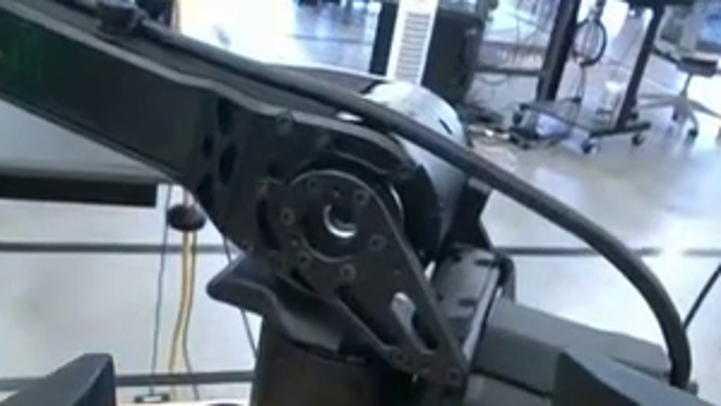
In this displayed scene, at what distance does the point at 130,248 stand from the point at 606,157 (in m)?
2.931

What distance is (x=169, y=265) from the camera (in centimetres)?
272.4

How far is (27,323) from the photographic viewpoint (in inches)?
89.09

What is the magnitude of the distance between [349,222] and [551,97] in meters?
5.035

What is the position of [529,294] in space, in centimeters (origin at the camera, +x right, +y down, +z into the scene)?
(63.4, 35.2, 303.8)

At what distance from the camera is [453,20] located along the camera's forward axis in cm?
467.6

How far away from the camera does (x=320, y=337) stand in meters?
0.244

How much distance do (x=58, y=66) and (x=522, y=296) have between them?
113.36 inches

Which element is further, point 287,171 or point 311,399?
point 311,399

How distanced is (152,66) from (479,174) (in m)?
0.108

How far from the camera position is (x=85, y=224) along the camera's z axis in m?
2.911

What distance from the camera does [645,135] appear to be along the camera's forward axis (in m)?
5.201

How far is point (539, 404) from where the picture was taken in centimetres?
24.8

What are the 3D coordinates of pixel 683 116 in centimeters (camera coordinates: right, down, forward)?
(210.7, -55.8, 543.0)

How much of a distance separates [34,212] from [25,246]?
288 mm

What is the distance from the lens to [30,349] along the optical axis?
7.018ft

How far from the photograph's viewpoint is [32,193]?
2.815ft

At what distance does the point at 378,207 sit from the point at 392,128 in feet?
0.123

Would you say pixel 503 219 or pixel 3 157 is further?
pixel 503 219

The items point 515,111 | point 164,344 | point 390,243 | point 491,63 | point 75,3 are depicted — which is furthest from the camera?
point 491,63

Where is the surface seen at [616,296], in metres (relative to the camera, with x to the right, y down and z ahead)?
(0.979, 0.368, 3.123)

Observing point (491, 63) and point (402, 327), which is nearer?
point (402, 327)

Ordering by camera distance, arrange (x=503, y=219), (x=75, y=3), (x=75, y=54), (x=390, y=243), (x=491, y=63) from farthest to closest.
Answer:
(x=491, y=63)
(x=503, y=219)
(x=75, y=3)
(x=75, y=54)
(x=390, y=243)
